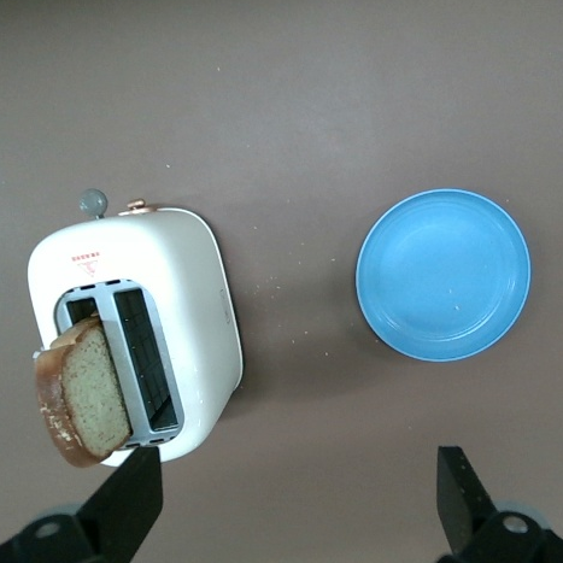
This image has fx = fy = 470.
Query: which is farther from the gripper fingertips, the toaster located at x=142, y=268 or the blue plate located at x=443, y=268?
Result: The blue plate.
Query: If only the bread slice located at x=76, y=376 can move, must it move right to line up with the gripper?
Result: Yes.
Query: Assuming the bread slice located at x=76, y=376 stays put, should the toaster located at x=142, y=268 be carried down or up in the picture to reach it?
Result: Down.
